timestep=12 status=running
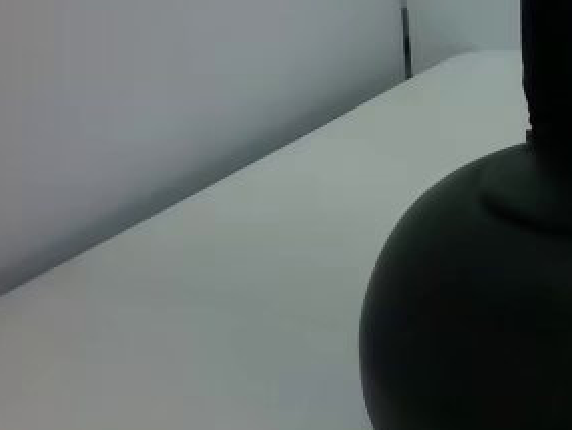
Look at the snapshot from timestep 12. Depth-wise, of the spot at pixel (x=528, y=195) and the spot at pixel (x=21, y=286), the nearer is the spot at pixel (x=528, y=195).
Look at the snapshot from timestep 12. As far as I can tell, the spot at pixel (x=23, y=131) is 51.8 centimeters from the camera.
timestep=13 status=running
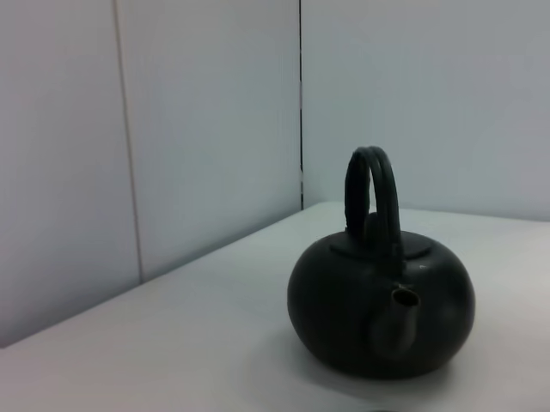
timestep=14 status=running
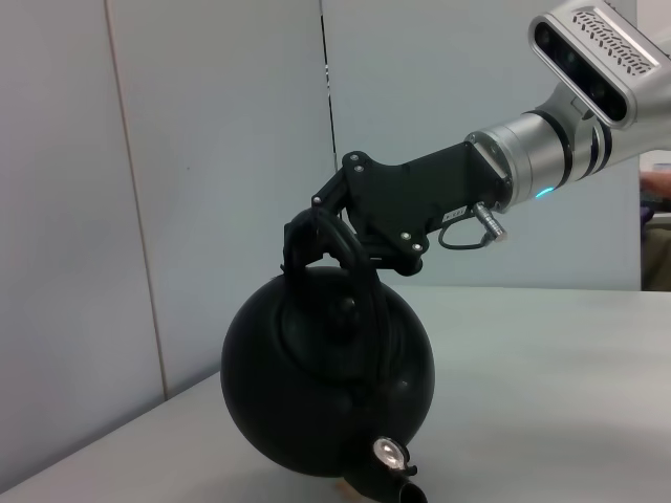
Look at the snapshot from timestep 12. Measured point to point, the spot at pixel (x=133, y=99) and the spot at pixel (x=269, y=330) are 18.1 centimeters apart.
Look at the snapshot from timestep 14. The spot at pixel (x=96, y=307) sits 55.7 centimeters from the camera.
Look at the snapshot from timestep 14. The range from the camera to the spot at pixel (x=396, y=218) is 37.7 centimeters.
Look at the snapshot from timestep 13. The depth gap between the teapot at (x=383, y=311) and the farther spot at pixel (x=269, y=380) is 5.2 centimeters.
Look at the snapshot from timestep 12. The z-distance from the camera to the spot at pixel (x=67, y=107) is 53.9 centimeters.
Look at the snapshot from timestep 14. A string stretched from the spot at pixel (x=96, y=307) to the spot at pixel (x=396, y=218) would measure 30.8 centimeters.
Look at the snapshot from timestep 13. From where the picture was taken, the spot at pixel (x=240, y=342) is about 42.5 centimeters away.
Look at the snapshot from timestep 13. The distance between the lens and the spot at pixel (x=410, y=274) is 33.2 centimeters.
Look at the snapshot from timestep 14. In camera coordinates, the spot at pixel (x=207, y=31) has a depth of 68.6 centimeters.
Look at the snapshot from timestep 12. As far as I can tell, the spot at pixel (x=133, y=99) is 57.4 centimeters from the camera.
